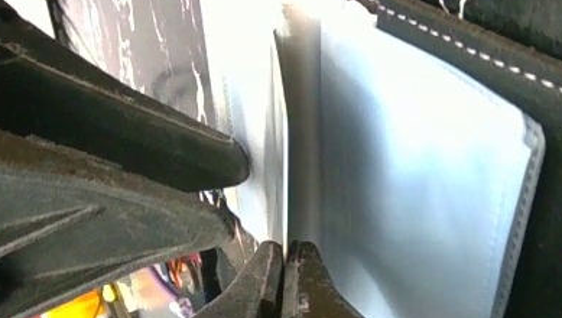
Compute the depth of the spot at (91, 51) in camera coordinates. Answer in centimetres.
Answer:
~52.1 cm
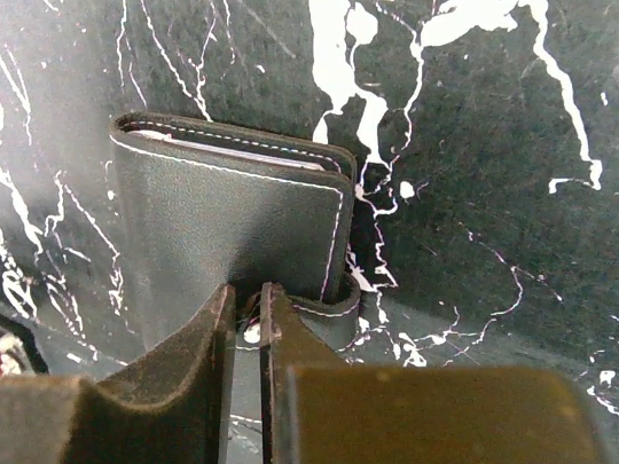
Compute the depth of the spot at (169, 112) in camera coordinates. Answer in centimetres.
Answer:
~15.8 cm
